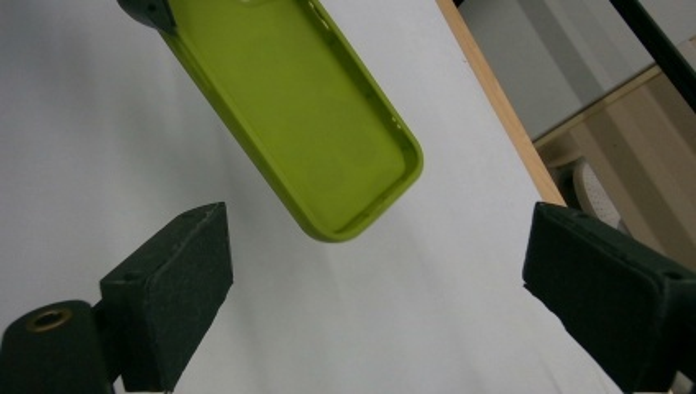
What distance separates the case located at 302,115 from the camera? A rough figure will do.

In this image, the depth of the case located at 302,115 is roughly 17 cm.

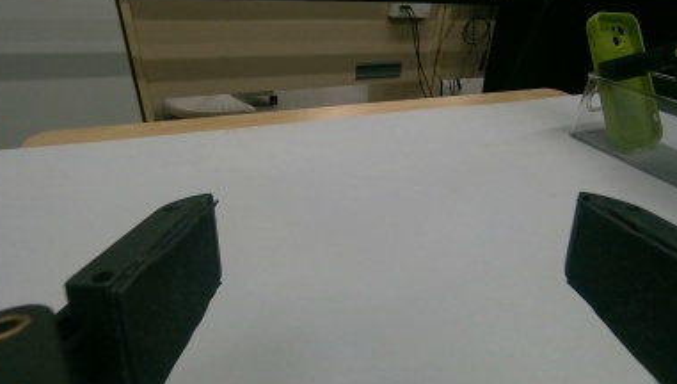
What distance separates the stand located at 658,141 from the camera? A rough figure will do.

In this image, the depth of the stand located at 658,141 is roughly 36 cm.

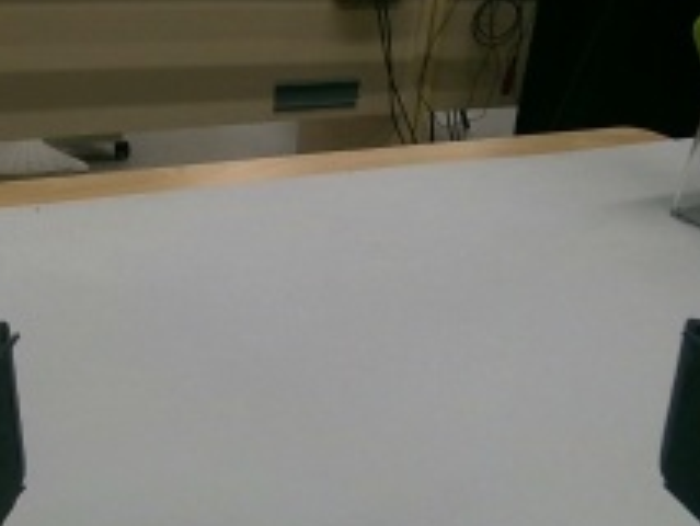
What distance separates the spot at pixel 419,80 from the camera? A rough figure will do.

In this image, the depth of the spot at pixel 419,80 is roughly 176 cm.

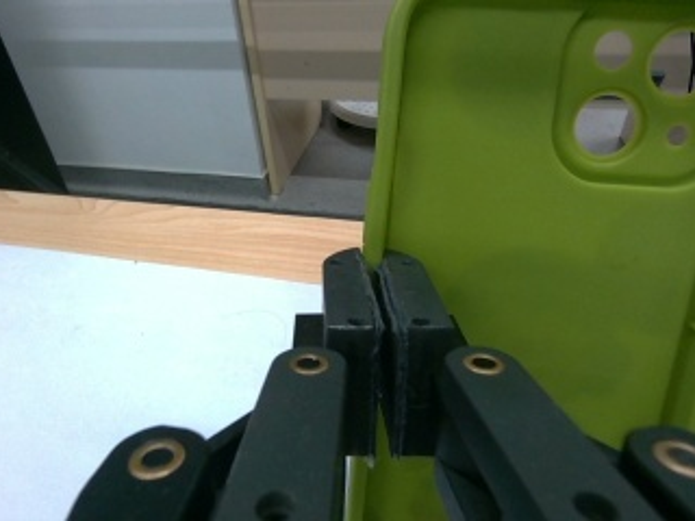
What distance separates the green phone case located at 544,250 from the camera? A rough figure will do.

In this image, the depth of the green phone case located at 544,250 is roughly 11 cm.

